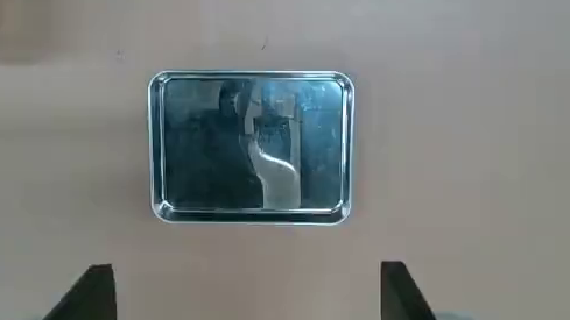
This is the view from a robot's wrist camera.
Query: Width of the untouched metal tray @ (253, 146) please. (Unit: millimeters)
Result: 265
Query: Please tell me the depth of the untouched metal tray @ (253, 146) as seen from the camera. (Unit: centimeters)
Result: 59.8
